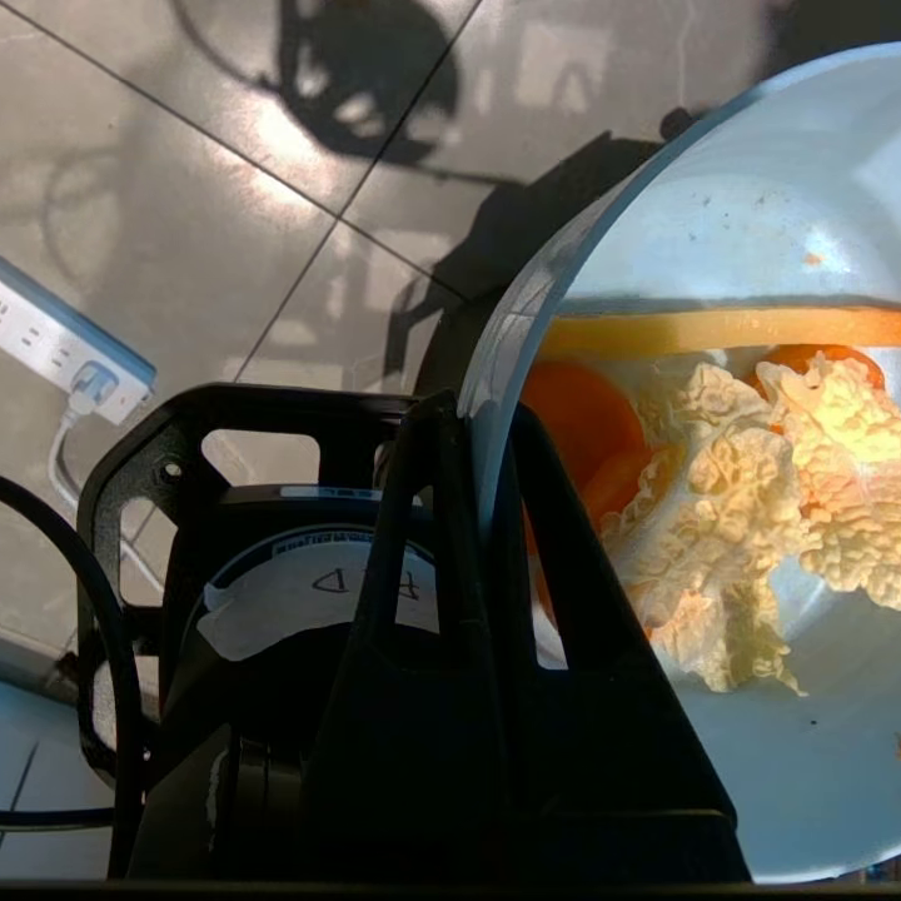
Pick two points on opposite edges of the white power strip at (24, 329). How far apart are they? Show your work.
Real span: about 6.3 cm
Endpoints: (8, 353), (51, 292)
Apparent span = sqrt((51 - 8)^2 + (353 - 292)^2) = 75 px
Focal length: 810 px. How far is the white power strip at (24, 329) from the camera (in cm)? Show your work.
Distance = focal length * real span / apparent span = 810 * 6.3 / 75 = 68.0 cm
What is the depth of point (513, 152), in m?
0.66
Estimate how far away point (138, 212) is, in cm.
66.0
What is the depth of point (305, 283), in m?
0.70
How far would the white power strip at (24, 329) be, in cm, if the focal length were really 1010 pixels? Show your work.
Distance = focal length * real span / apparent span = 1010 * 6.3 / 75 = 84.8 cm
